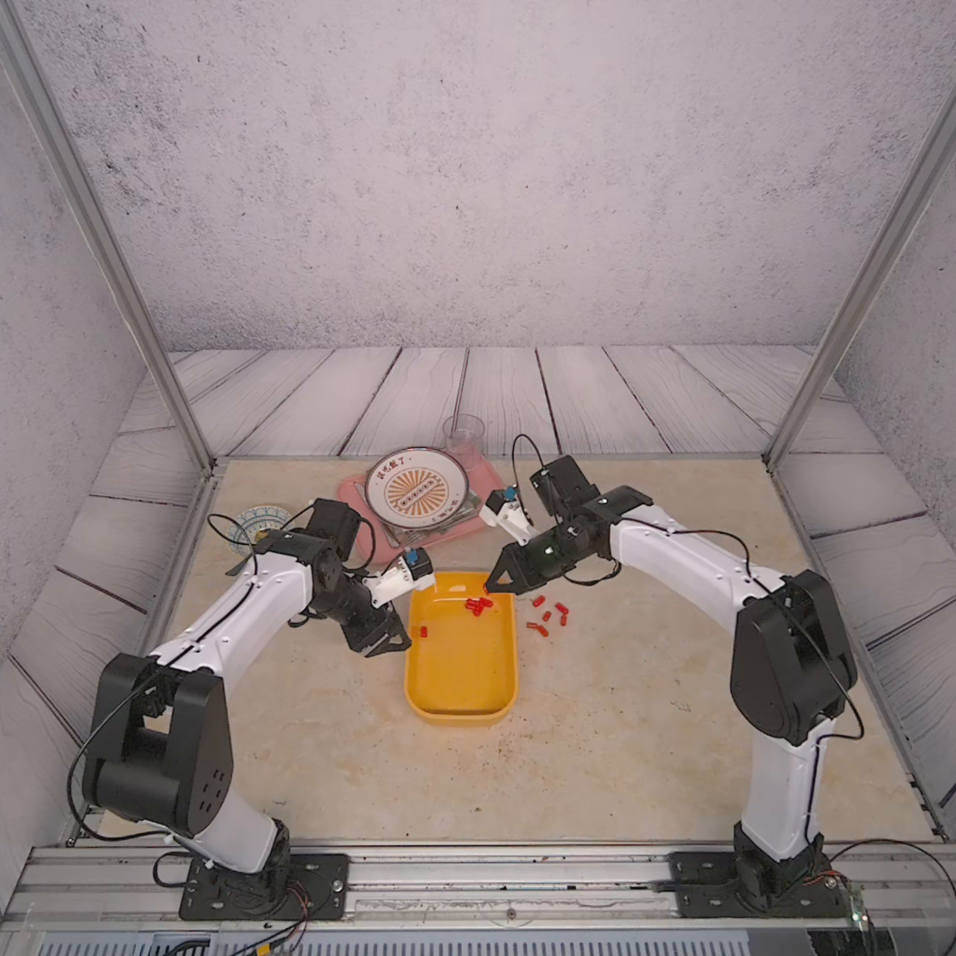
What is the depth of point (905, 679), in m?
0.922
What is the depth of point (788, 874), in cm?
63.4
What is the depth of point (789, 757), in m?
0.548
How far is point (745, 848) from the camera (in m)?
0.670
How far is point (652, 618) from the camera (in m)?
1.014
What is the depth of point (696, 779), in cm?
83.4
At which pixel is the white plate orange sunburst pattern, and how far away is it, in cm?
(418, 487), 116.3 cm
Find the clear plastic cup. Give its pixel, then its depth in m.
(464, 433), 1.221 m
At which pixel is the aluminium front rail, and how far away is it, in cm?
(887, 882), 75.9 cm
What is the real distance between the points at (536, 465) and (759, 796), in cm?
73.8
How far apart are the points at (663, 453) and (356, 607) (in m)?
0.799
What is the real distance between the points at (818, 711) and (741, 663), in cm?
7.8
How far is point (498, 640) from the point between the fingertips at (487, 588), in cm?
12.4
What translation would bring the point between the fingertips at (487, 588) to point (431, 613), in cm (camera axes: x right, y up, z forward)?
-8.7, -5.9, 12.0
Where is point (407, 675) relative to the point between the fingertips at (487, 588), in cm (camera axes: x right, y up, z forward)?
-11.6, -12.3, -1.4
